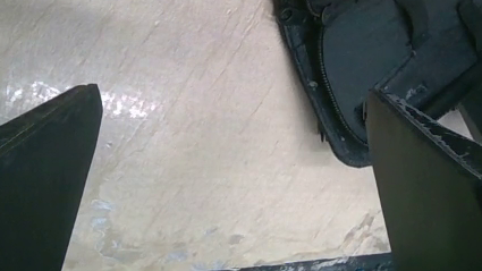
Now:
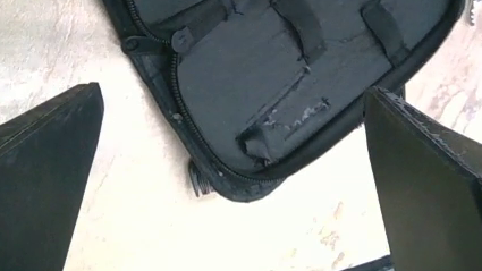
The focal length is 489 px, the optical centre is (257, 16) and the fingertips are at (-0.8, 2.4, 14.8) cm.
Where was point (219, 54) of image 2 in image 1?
[350, 32]
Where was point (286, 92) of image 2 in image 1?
[395, 72]
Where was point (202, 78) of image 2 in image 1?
[337, 50]
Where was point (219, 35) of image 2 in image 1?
[351, 14]
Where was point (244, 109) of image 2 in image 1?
[363, 83]
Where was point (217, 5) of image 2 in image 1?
out of view
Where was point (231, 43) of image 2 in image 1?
[359, 23]
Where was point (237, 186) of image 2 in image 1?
[354, 152]
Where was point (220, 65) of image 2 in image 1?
[350, 41]
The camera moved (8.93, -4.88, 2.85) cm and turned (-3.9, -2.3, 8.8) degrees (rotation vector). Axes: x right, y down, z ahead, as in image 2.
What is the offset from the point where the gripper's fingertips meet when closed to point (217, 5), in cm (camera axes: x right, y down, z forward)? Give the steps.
Same point in image 1: out of view, so can't triangulate
Depth by eye ≈ 23.6 cm
Right of the camera = (x − centre x) × depth ÷ focal length = (217 − 257) × 23.6 ÷ 489 = -1.9 cm
Down from the camera = (y − centre y) × depth ÷ focal length = (5 − 16) × 23.6 ÷ 489 = -0.5 cm
Offset = (right, down, depth) − fingertips = (-1.9, -0.5, 23.6) − (-0.8, 2.4, 14.8) = (-1.1, -2.9, 8.8) cm
Would the fingertips close on that exact spot? no
